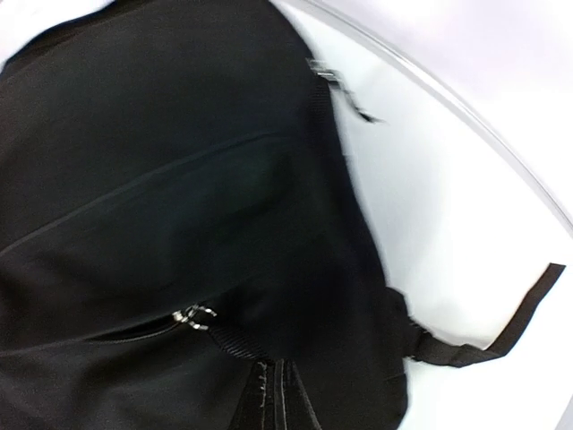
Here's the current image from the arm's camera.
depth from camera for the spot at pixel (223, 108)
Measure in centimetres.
21.0 centimetres
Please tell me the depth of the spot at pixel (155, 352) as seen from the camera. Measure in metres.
0.206 metres
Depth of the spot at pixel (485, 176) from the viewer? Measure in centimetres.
28.0 centimetres
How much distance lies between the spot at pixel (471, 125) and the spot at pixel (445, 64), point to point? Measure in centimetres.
7.9 centimetres
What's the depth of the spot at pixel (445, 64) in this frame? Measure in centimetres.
29.9 centimetres
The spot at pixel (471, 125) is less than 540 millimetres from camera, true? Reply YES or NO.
YES
